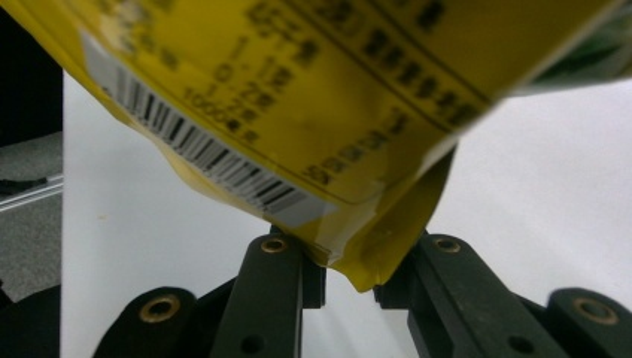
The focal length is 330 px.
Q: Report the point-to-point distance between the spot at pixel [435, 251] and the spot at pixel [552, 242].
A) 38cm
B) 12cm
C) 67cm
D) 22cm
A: B
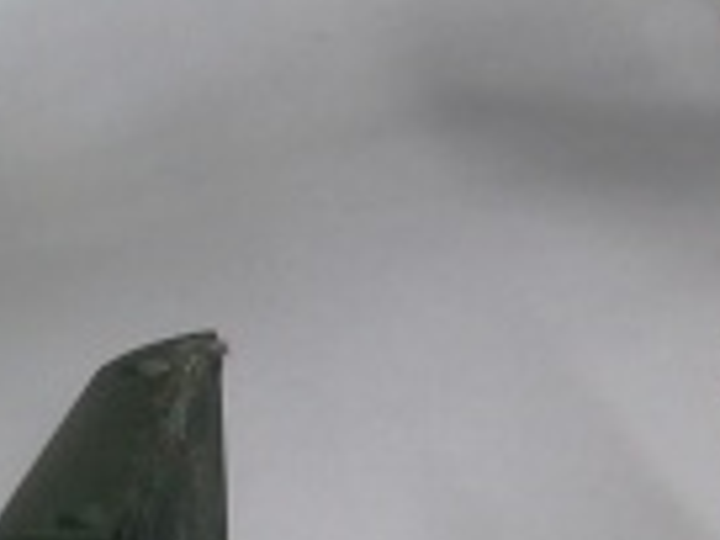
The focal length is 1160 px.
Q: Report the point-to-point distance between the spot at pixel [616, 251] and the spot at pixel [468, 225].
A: 3cm.
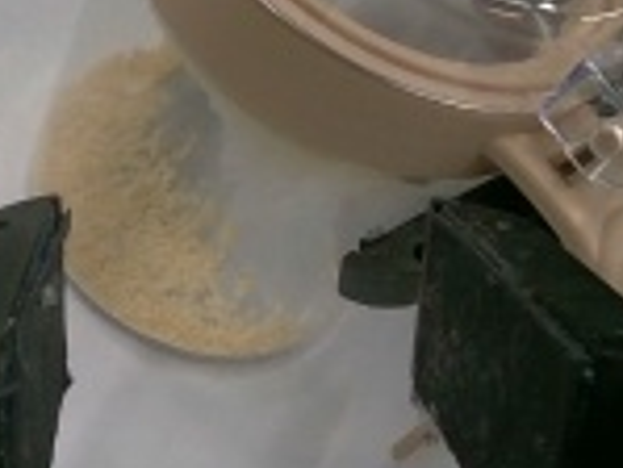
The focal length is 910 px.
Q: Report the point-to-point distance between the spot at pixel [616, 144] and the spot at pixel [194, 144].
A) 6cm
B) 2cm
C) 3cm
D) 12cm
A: A
